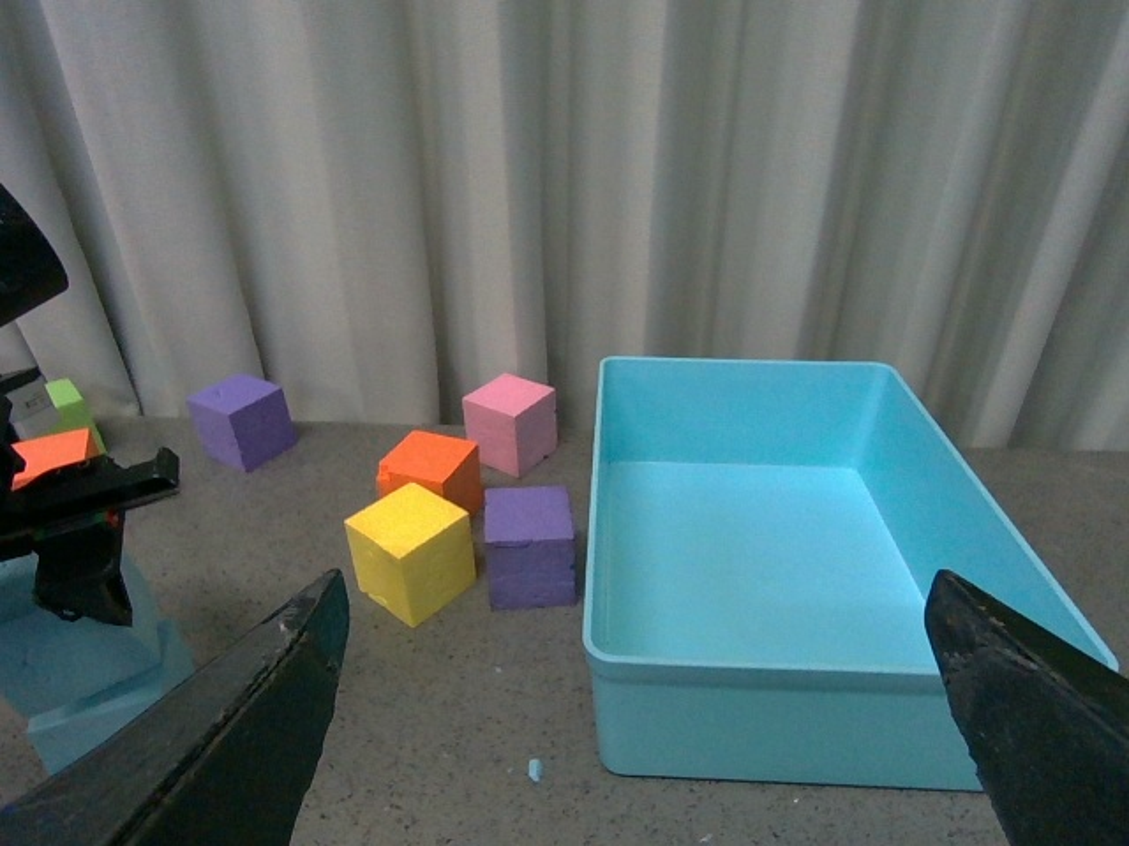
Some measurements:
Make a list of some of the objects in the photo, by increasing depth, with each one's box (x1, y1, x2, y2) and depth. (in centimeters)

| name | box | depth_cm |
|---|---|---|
| yellow cube | [344, 483, 476, 627] | 43.4 |
| purple cube | [483, 486, 577, 610] | 45.0 |
| orange cube | [376, 430, 483, 515] | 51.8 |
| light blue plastic bin | [584, 358, 1117, 790] | 53.7 |
| pink cube | [462, 374, 557, 478] | 59.6 |
| gray curtain | [0, 0, 1129, 449] | 60.1 |
| purple cube | [187, 374, 296, 472] | 61.5 |
| green cube | [46, 379, 106, 453] | 62.1 |

